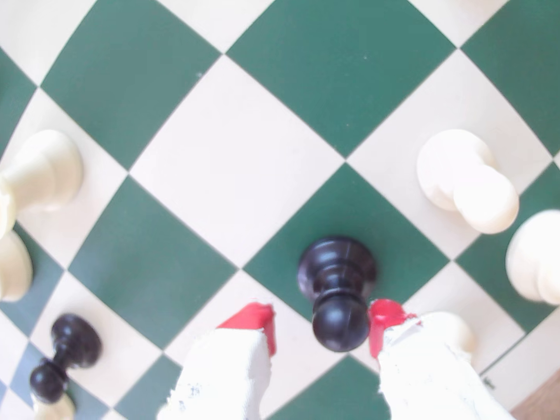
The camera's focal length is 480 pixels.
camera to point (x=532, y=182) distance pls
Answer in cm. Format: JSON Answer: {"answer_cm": 10.4}
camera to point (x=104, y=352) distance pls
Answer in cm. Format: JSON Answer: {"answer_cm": 13.1}
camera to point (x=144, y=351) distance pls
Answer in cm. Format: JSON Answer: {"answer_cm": 12.9}
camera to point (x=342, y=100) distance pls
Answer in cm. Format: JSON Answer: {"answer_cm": 10.3}
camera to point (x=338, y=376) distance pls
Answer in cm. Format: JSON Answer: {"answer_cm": 12.6}
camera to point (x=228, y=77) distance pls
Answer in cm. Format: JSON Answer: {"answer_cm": 10.3}
